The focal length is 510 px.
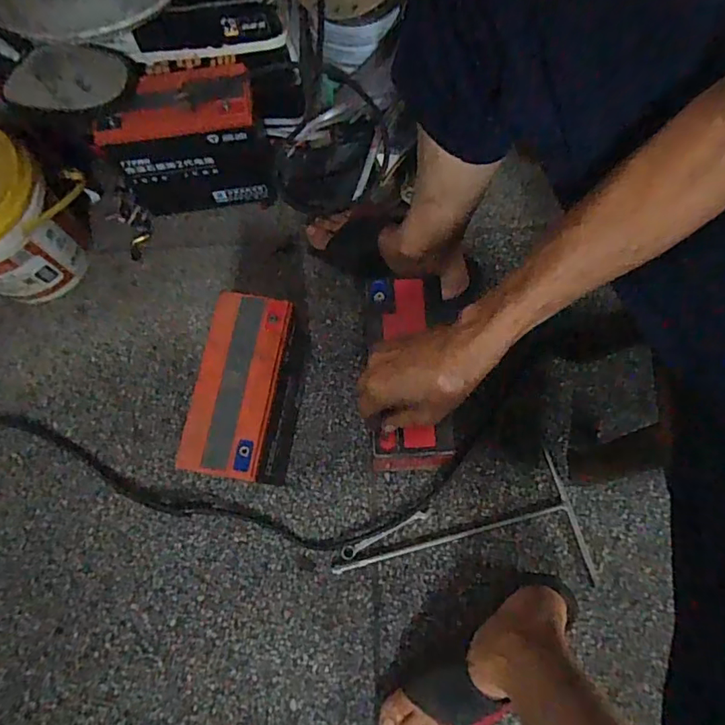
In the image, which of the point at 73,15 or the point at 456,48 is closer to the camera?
the point at 73,15

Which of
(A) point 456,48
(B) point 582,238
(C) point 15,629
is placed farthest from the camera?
(A) point 456,48

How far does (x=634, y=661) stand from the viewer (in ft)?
1.897

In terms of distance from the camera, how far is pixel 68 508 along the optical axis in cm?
63.2

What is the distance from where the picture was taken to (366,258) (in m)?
0.697

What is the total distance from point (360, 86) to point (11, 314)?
57.8 centimetres

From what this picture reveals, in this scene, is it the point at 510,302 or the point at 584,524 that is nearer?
the point at 510,302

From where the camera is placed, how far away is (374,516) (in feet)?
2.039

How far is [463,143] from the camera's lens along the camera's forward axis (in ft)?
2.589

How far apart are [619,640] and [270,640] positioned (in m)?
0.398

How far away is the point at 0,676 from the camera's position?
0.586 m

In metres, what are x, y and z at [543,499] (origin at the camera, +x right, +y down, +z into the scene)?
(0.221, 0.167, 0.625)

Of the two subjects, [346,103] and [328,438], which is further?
[346,103]

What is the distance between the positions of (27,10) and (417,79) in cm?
45.9

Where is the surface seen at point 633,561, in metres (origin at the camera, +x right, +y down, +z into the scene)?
(0.322, 0.236, 0.611)

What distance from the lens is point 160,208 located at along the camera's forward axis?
0.747m

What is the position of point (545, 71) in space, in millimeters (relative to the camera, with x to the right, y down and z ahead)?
(256, -408, 721)

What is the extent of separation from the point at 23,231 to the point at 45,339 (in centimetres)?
17.3

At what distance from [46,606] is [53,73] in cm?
61.2

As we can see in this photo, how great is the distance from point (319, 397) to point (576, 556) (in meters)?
0.364

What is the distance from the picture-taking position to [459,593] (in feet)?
1.964

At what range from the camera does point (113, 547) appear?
2.033 ft

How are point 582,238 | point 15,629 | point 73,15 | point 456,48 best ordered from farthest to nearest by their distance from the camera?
1. point 456,48
2. point 15,629
3. point 73,15
4. point 582,238
